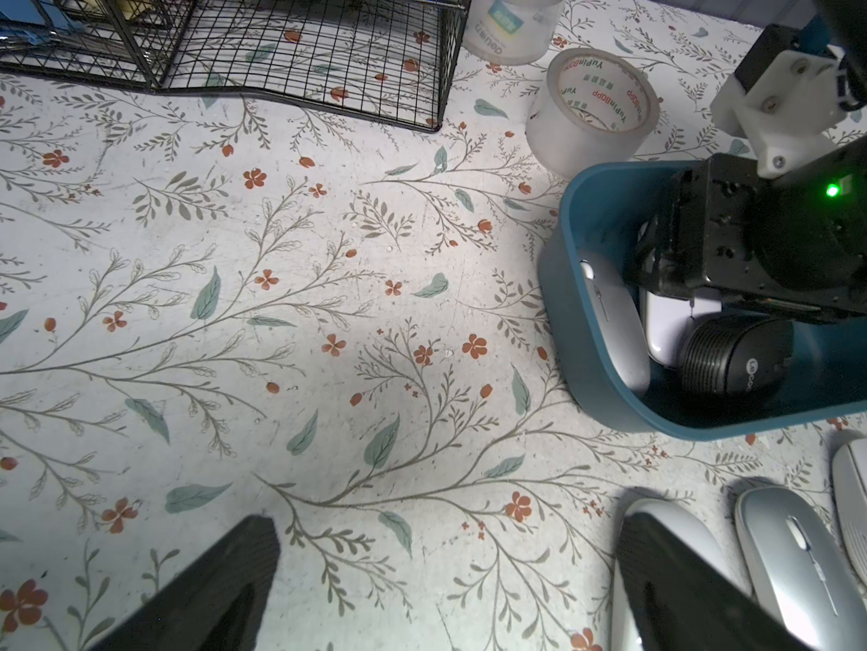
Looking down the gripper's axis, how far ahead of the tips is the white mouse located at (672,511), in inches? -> 3.2 in.
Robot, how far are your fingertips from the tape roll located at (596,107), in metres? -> 0.366 m.
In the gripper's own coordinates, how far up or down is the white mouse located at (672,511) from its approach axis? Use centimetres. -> Down: 10.0 cm.
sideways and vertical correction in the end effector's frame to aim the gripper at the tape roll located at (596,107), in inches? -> Right: 5.6 in and up: 4.1 in.
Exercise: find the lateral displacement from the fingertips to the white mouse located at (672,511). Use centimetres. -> Right: 13.5 cm.
